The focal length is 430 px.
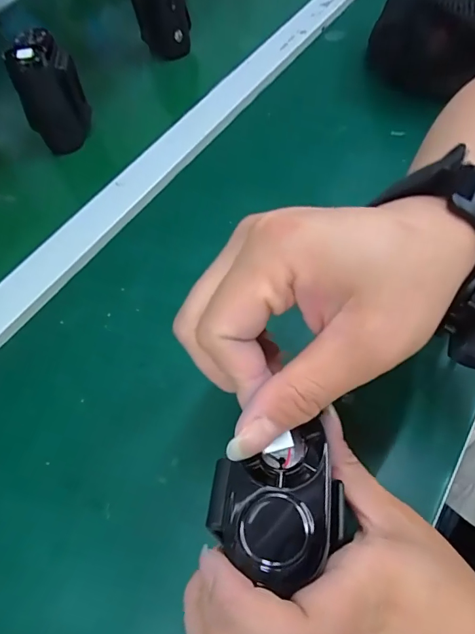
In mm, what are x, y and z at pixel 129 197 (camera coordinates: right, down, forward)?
(-95, -104, 384)

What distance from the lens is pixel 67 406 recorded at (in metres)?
0.275

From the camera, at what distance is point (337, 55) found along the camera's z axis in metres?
0.493

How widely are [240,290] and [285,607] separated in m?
0.100

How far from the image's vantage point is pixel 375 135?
16.13 inches

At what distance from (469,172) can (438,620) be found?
0.572 feet

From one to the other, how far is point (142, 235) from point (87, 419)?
0.162 meters

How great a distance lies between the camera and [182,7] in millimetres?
490

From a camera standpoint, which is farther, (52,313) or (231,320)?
(52,313)

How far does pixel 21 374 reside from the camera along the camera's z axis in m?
0.290

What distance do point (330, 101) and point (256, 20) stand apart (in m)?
0.786

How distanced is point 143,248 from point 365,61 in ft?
1.095

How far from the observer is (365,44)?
1.591 feet

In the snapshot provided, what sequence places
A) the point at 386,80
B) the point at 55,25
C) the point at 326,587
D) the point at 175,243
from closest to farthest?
the point at 326,587 → the point at 175,243 → the point at 386,80 → the point at 55,25

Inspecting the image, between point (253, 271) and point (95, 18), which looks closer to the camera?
point (253, 271)

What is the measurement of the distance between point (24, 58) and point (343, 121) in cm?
28.8

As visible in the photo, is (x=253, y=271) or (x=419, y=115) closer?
(x=253, y=271)

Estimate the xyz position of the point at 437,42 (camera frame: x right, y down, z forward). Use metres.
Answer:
(0.173, -0.236, 0.383)

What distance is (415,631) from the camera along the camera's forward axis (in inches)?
5.58

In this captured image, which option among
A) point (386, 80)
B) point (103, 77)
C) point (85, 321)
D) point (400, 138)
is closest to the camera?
point (85, 321)

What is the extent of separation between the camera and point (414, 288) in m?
0.143

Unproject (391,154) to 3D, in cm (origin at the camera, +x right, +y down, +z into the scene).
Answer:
(14.0, -14.6, 39.4)

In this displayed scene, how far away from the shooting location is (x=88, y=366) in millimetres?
286
